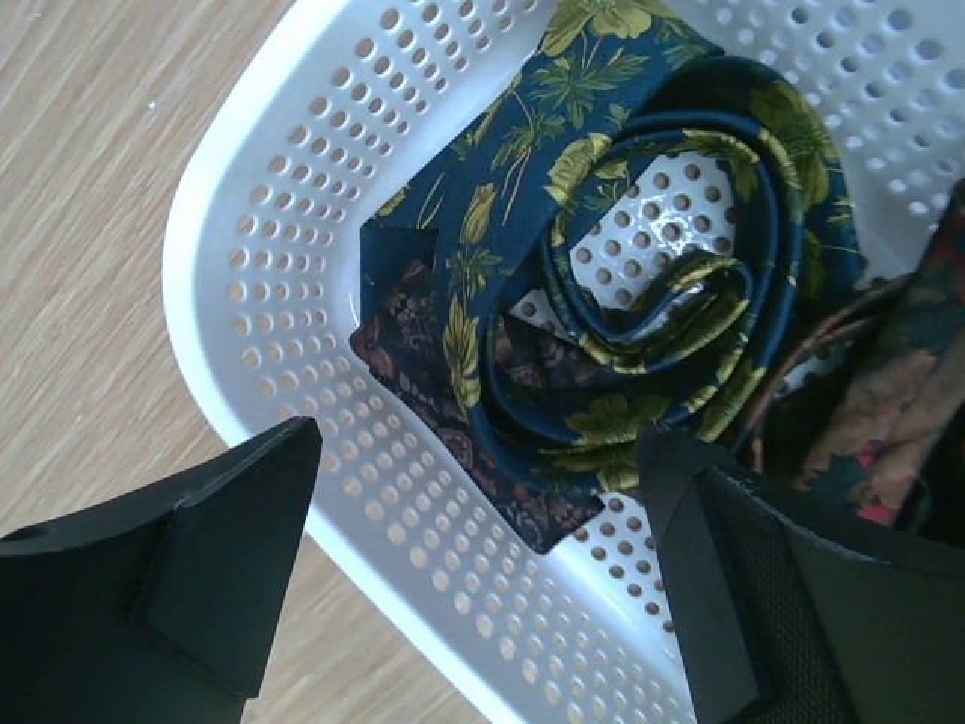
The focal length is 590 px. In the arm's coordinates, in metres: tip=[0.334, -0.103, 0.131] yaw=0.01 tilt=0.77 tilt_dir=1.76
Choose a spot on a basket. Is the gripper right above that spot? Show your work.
Basket: pixel (356, 89)
Going straight down, the gripper lands at: (501, 398)
Offset right in the picture ≈ -0.050 m
Offset up in the picture ≈ 0.102 m
Picture right, in the arm's axes = (cos(yaw), sin(yaw)) = (cos(0.01), sin(0.01)) = (1.000, 0.010)
Picture up, in the arm's axes = (-sin(yaw), cos(yaw)) = (-0.010, 1.000)
Move = offset right * picture right + offset up * picture up = -0.050 * (1.000, 0.010) + 0.102 * (-0.010, 1.000) = (-0.051, 0.101) m
New position = tip + move = (0.334, -0.103) + (-0.051, 0.101) = (0.283, -0.002) m
Distance to move = sqrt((-0.051)^2 + 0.101^2) = 0.113 m
Lined up (within 0.02 m)? 0.113 >= 0.02, so no
